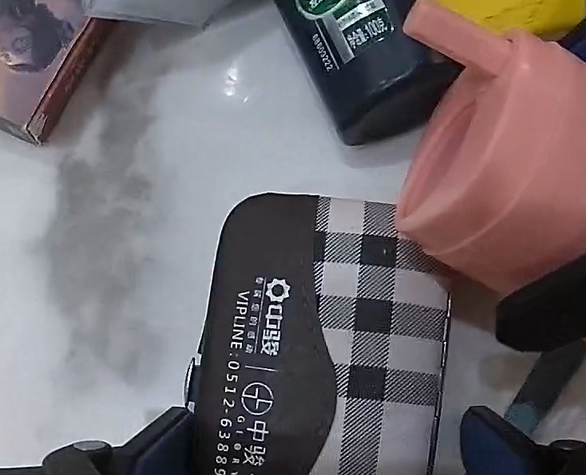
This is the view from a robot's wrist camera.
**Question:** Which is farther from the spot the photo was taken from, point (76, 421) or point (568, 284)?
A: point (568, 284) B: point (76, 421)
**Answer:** B

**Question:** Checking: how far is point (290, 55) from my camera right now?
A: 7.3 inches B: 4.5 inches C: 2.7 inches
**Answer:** A

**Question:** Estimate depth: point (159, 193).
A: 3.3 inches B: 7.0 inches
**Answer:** B

